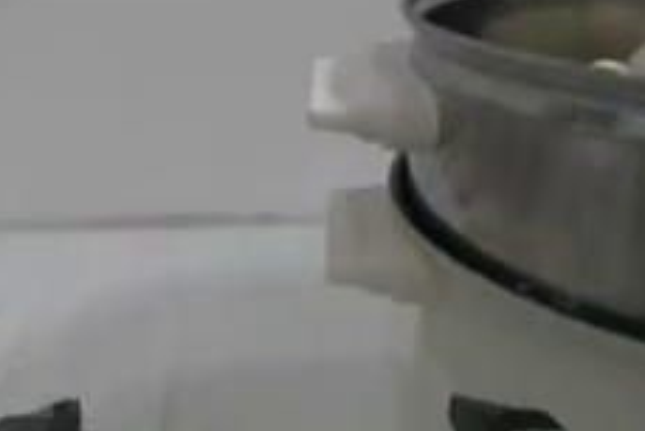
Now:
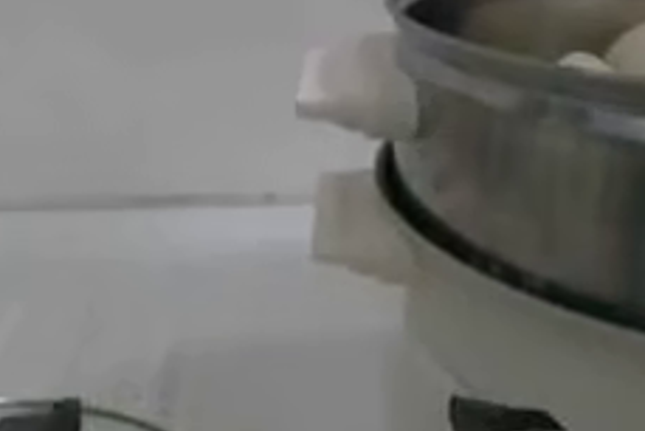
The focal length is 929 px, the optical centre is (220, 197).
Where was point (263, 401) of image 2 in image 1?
[266, 427]
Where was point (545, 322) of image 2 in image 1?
[576, 344]
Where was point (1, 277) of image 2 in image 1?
out of view
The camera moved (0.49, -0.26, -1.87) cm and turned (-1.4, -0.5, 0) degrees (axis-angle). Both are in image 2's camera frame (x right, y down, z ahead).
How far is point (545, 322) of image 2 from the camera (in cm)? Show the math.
In image 1: (576, 344)
Lens distortion: small
Without the rotation = (576, 344) rotated by (1.4, 0.5, 0) degrees = (584, 321)
Shift in x = 584 - 545 = 39 px
Pixels from centre = 584 - 220 = 364 px
Depth = (focal length * move right - pixels from centre * move ahead) / shift = (929 * 0.49 - 364 * (-1.87)) / 39 = (455.21 - (-680.68)) / 39 = 1135.89 / 39 = 29.1 cm
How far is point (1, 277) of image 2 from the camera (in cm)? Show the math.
In image 1: out of view, so can't triangulate
Estimated depth ≈ 63.4 cm
